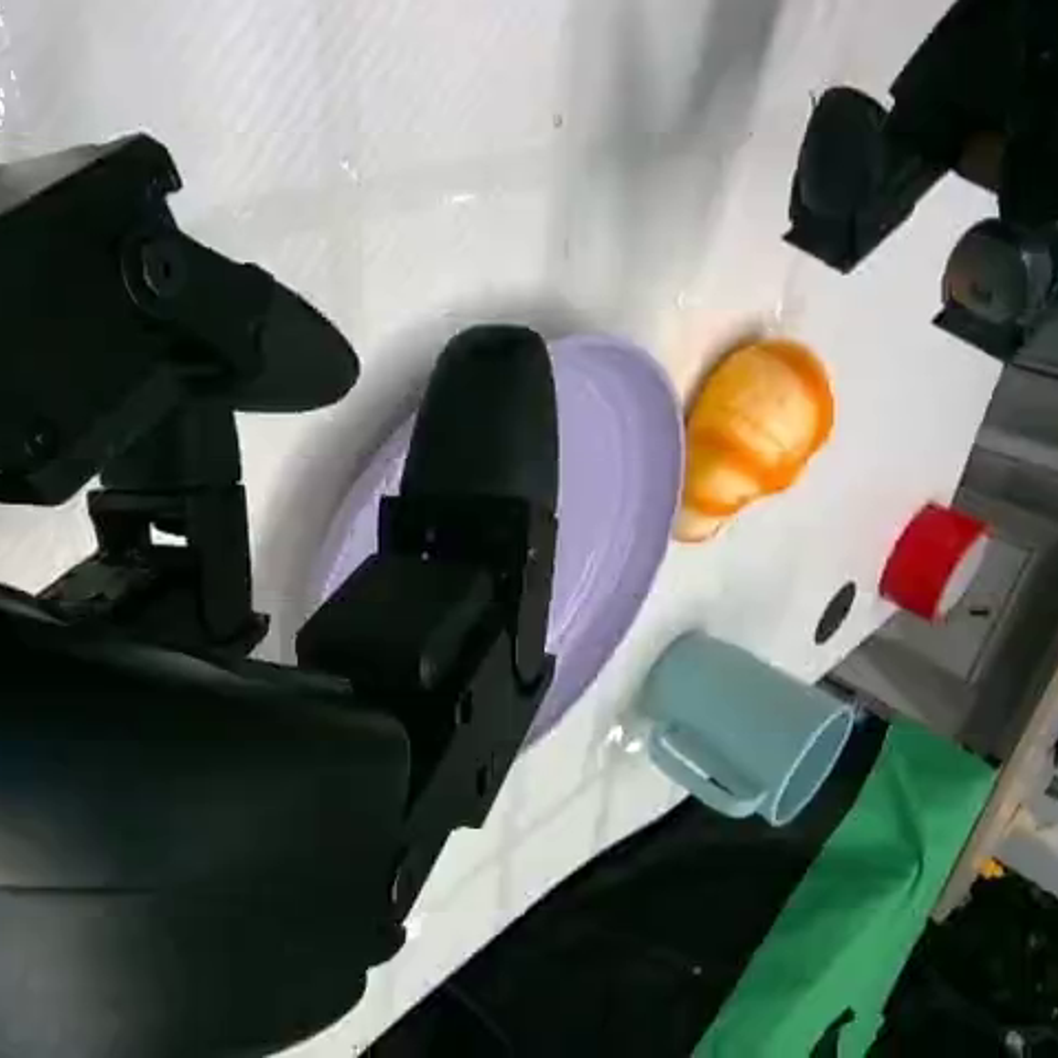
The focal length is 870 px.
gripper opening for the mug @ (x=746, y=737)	11.5 cm.
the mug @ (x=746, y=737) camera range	46.9 cm.
